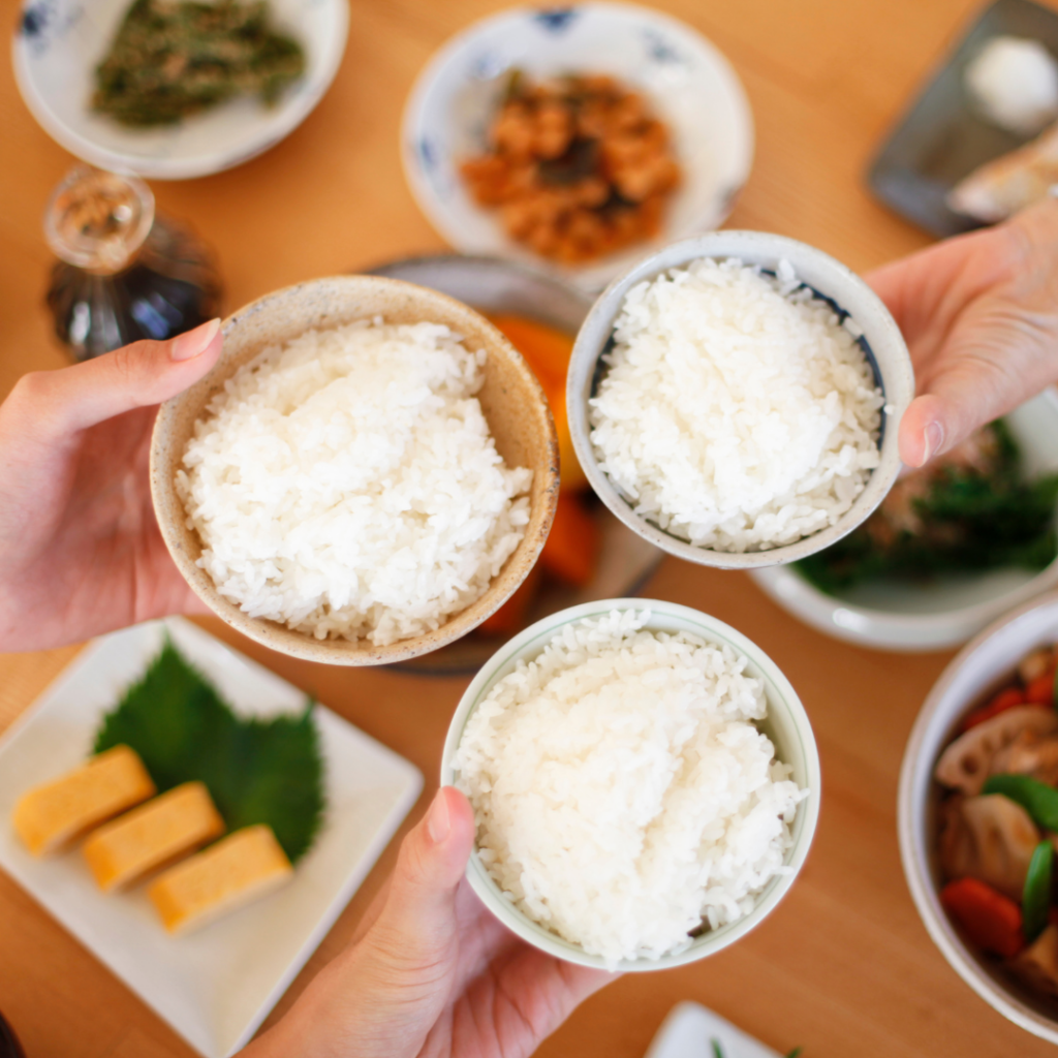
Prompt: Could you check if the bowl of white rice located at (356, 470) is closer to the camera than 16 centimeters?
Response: No.

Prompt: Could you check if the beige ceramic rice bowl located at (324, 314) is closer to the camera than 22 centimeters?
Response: No.

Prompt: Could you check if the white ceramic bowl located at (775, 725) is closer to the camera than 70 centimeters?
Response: Yes.

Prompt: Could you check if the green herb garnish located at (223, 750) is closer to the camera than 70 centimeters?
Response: Yes.

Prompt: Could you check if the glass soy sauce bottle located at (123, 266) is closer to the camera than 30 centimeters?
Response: No.

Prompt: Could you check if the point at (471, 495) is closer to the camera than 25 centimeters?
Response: No.

